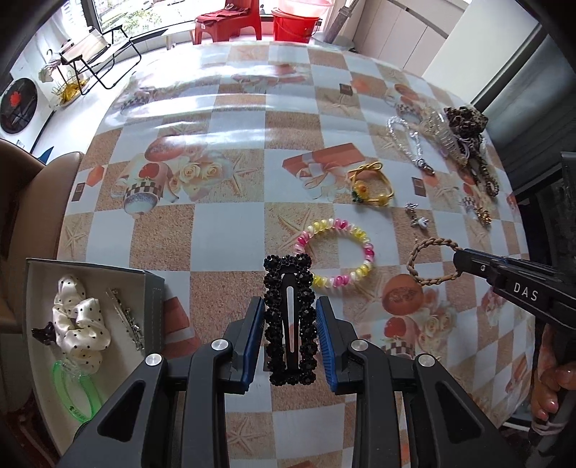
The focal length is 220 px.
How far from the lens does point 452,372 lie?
0.177 metres

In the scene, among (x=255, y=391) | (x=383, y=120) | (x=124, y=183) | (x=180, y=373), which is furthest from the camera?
(x=383, y=120)

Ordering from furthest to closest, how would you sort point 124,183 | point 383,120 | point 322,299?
point 383,120, point 124,183, point 322,299

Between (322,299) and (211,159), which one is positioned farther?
(211,159)

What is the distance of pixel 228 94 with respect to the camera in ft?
0.758

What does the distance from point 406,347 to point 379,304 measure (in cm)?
5.6

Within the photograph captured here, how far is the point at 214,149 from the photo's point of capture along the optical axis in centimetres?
20.8

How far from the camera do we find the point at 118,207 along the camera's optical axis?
0.587 ft

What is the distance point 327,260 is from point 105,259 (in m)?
0.219

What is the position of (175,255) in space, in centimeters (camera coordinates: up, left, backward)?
(-0.8, 10.1, -17.7)

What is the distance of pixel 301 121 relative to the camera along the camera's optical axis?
9.11 inches

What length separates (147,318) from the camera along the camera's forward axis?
130 millimetres

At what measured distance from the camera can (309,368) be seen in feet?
0.345

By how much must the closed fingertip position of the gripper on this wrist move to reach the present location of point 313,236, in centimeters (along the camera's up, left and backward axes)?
(4.3, -2.0, -6.6)

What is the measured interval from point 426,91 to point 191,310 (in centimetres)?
51.7

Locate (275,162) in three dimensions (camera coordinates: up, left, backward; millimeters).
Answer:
(83, 14, -212)

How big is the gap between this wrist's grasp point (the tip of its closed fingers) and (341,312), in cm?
7.2

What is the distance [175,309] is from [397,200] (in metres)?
0.246

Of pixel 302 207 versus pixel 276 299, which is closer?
pixel 276 299

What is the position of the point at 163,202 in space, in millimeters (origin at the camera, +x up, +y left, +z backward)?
(42, 123, -187)

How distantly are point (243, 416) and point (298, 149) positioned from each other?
265mm

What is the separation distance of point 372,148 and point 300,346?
0.231m

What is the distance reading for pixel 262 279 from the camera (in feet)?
0.597

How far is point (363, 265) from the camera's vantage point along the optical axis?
0.188 m

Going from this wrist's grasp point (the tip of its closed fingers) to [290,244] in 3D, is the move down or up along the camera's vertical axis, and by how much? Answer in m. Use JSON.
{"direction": "up", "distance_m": 0.036}

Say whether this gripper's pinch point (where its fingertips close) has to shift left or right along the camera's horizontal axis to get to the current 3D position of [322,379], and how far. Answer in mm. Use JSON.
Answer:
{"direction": "right", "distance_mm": 27}

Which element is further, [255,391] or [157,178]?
[157,178]
